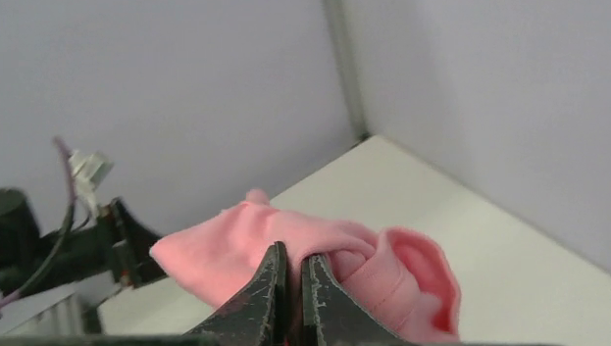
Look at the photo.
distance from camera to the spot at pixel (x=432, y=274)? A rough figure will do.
Somewhere near 15 centimeters.
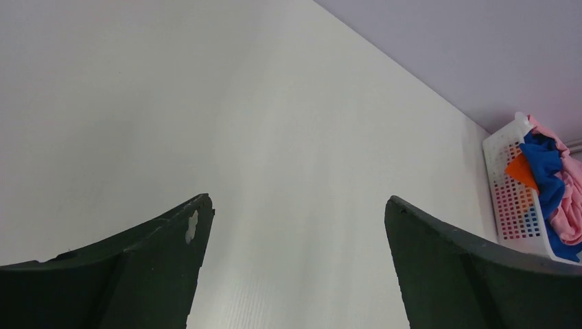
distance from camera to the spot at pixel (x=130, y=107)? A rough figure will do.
Somewhere near 33 centimeters.
